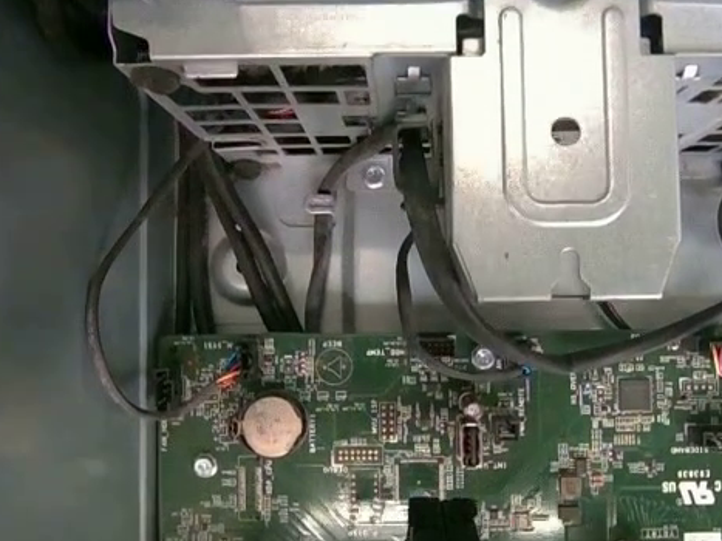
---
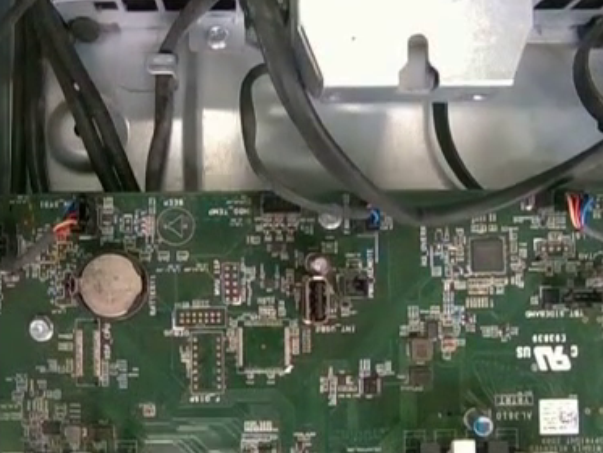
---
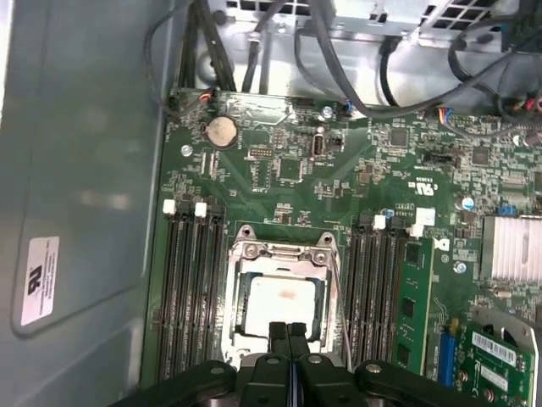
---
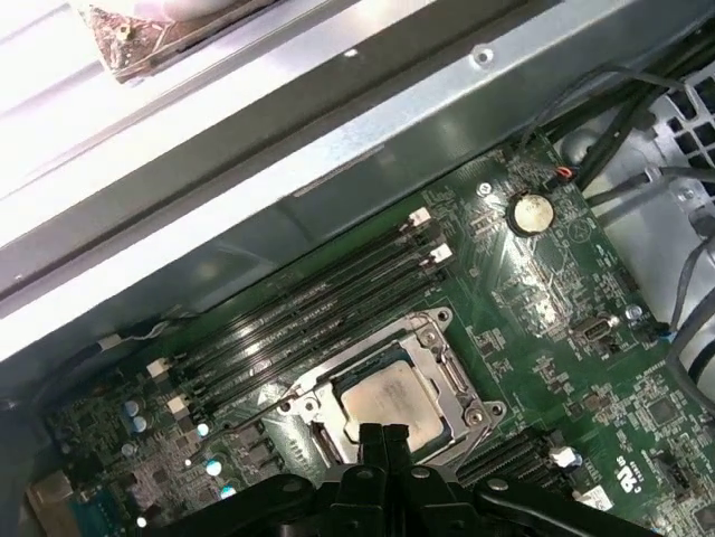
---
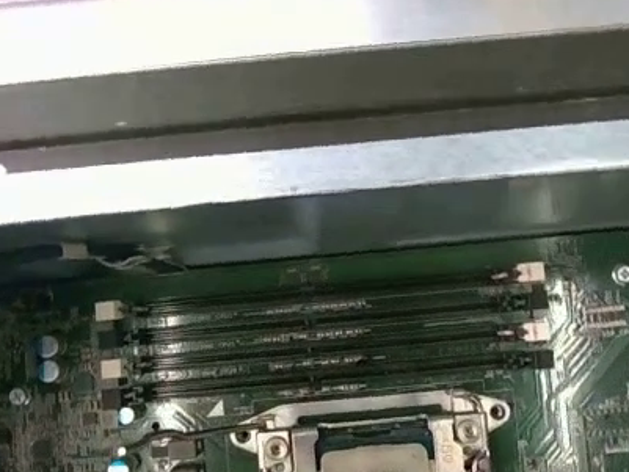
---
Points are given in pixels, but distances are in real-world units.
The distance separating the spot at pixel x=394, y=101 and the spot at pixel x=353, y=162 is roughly 1 cm.
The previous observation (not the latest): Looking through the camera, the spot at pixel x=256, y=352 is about 23 cm away.
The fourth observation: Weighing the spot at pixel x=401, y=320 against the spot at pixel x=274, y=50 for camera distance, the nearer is the spot at pixel x=401, y=320.
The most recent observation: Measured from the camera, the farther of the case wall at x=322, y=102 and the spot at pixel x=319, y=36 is the spot at pixel x=319, y=36.
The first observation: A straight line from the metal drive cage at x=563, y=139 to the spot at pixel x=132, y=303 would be 14 cm long.
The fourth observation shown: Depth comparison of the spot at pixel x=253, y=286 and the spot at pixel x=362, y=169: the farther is the spot at pixel x=253, y=286.
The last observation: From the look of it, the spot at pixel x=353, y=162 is 8 cm from the camera.
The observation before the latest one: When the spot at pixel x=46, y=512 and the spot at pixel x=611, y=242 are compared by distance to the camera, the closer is the spot at pixel x=46, y=512.
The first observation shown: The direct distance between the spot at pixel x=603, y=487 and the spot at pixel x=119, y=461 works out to 16 cm.
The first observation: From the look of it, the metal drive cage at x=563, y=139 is 13 cm from the camera.
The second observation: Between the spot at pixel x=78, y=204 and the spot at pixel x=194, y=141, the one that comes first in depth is the spot at pixel x=78, y=204.
